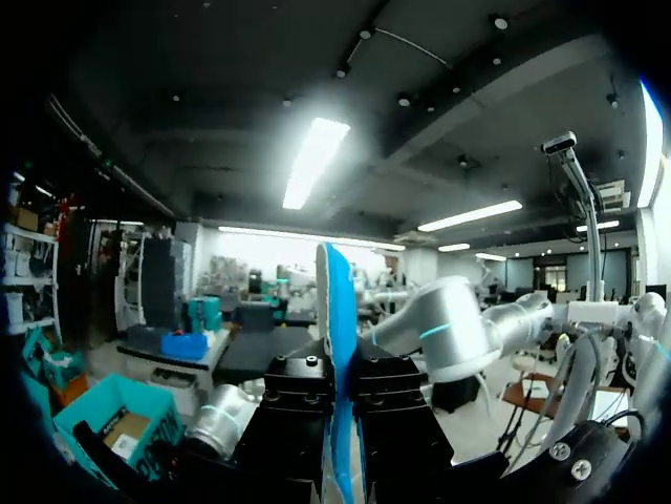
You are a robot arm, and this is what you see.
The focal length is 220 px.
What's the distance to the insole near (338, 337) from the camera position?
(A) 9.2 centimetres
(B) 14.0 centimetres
A

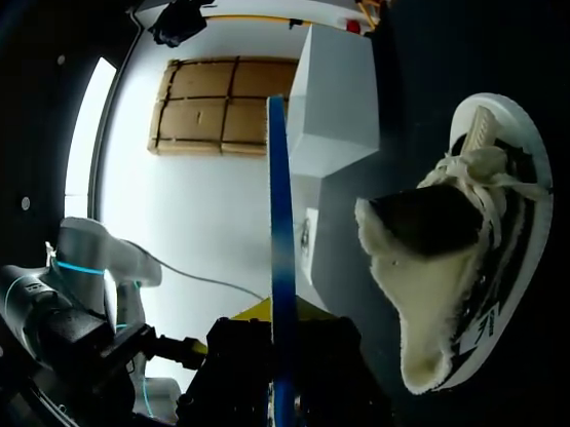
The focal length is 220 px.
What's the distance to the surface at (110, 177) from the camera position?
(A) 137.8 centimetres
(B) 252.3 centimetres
A

